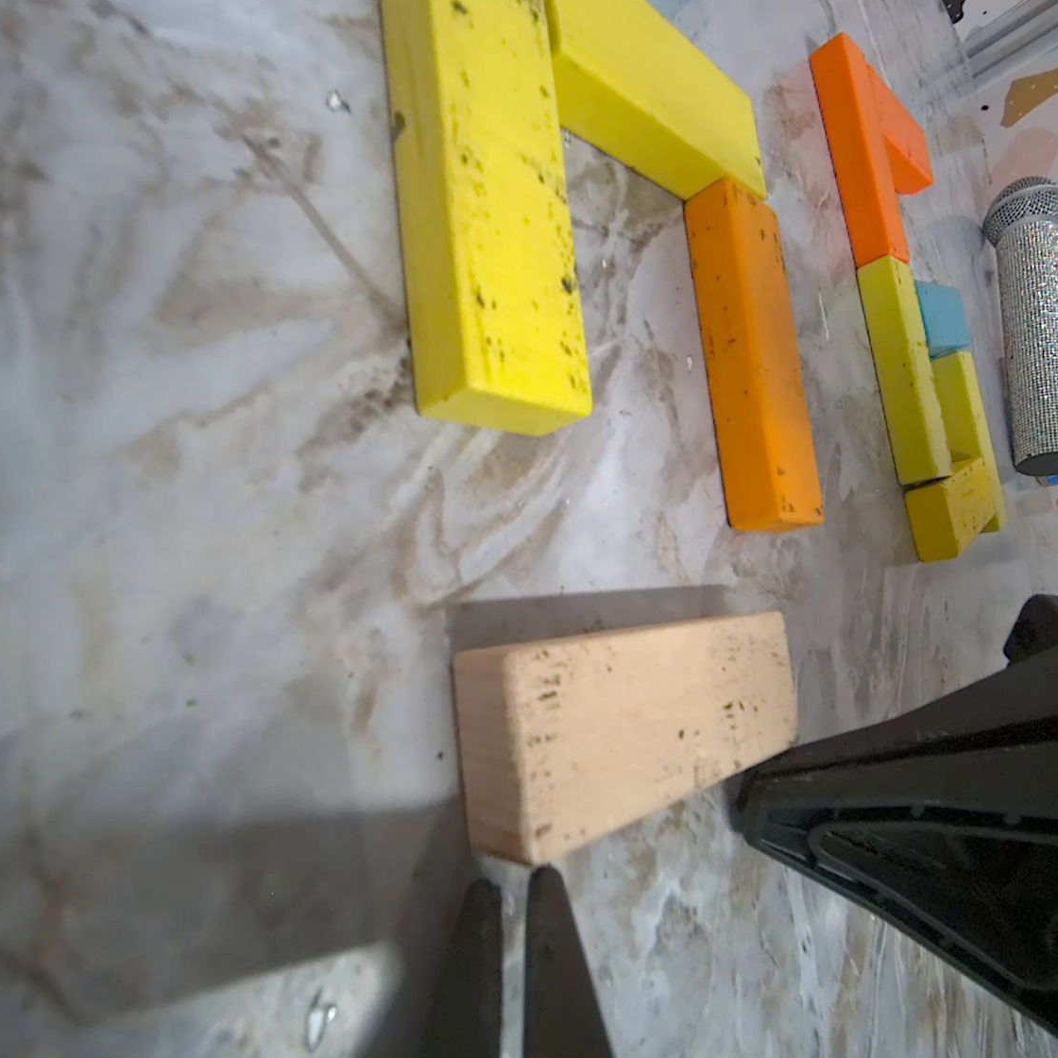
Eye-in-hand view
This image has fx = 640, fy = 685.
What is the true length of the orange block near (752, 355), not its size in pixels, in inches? 3.5 inches.
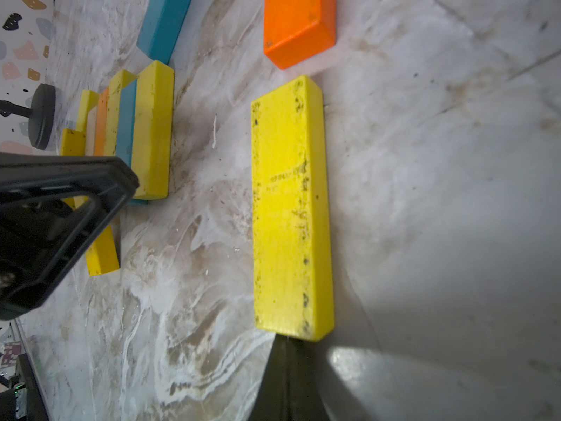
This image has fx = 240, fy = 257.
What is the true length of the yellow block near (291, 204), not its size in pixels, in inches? 3.4 inches.
